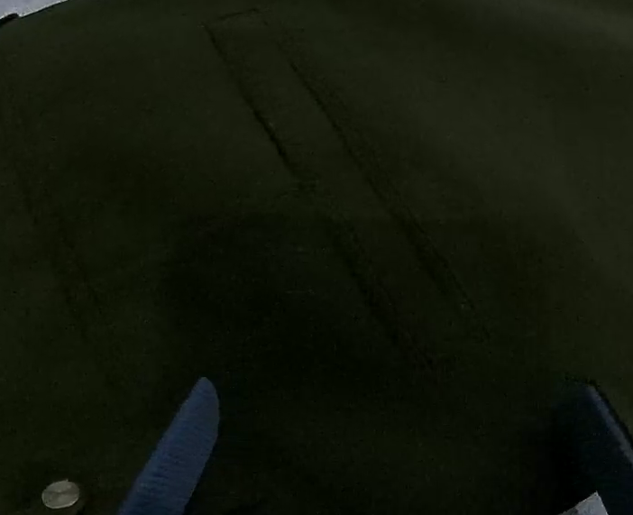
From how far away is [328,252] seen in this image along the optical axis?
0.129 m

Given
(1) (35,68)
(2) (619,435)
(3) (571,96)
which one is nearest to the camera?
(2) (619,435)

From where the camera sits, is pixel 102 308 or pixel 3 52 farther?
pixel 3 52

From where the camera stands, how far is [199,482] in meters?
0.108

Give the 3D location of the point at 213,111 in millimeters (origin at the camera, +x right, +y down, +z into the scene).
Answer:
(-28, -38, 141)

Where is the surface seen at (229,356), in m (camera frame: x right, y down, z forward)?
(-0.019, 0.022, 0.119)

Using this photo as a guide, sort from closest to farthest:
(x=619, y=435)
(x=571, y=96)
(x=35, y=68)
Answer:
(x=619, y=435) → (x=35, y=68) → (x=571, y=96)

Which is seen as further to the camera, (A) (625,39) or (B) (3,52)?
(A) (625,39)

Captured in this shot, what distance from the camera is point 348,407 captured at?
0.118m

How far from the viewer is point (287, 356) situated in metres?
0.121

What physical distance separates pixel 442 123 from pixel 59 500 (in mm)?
131

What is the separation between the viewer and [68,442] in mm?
106

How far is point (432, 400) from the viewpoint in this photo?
120 millimetres

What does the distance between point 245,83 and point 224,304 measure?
6.2 cm

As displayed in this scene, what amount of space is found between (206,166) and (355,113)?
4.3 cm

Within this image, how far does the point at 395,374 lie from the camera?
12.1 centimetres

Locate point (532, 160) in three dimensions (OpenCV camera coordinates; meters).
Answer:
(0.061, -0.027, 0.148)

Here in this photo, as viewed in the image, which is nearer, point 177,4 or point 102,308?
point 102,308

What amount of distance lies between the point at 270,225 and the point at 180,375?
0.132ft

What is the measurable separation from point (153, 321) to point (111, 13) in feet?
0.324

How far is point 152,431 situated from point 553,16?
186 millimetres

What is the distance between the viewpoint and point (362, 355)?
12.2 cm

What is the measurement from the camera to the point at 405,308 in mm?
126
